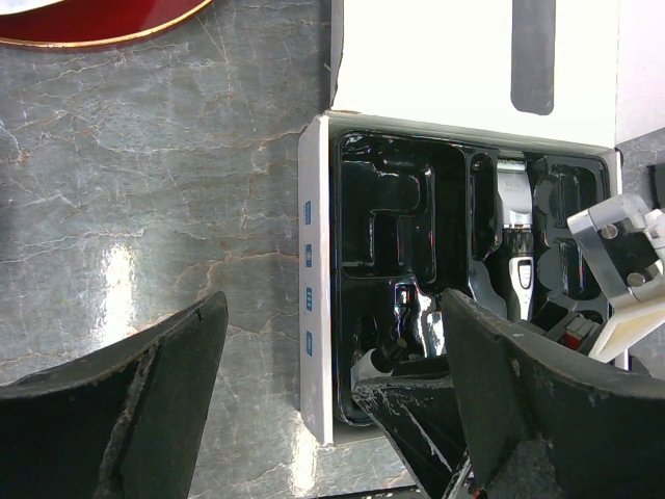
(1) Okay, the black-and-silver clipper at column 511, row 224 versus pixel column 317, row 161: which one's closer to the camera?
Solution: pixel column 317, row 161
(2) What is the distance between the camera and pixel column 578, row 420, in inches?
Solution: 2.6 in
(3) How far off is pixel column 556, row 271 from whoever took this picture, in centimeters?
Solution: 33.2 cm
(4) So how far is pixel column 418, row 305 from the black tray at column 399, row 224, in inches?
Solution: 2.8 in
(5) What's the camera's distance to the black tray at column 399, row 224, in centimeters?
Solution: 32.0 cm
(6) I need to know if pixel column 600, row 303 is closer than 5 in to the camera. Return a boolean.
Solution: false
